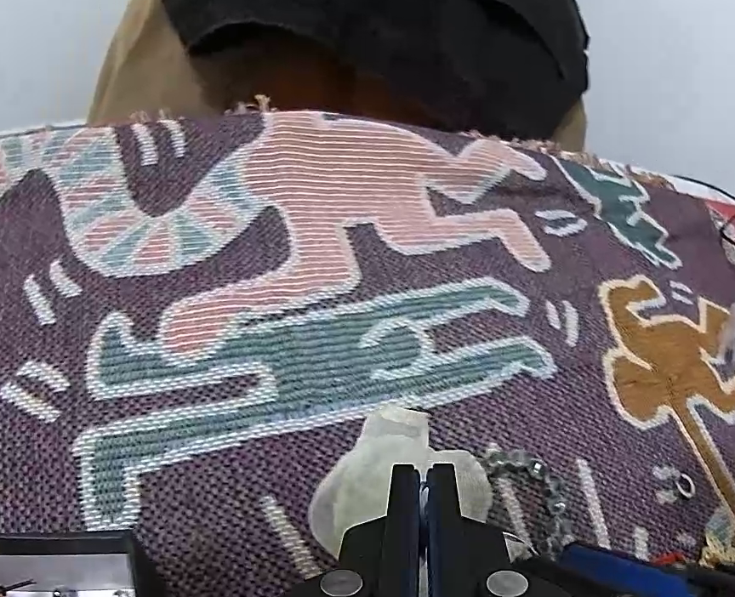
Along the viewing direction, how far away is pixel (497,343)? Report lengths in cm. Roughly is fine.
25 centimetres.

How far back from the lens is pixel (277,510)? Report lengths in cm. Roughly is fine.
17 centimetres.

Roughly how far is pixel (277,510) from pixel (722,59) in the actual scene? Report lengths in cm. Roughly is fine.
103 centimetres.

Checking: how far is pixel (722,59) from my camera right now? Report lengths in cm. Roughly is fine.
74 centimetres.

What distance separates pixel (507,515) from the camera? Report lengths in cm. Roughly is fine.
19 centimetres.

camera to pixel (584,7) distance pls
Report lengths in cm. Roughly is fine.
104 centimetres.

How far off is pixel (636,175) from whoever took this picture? Report lengths in cm. Roughly is fine.
47 centimetres.

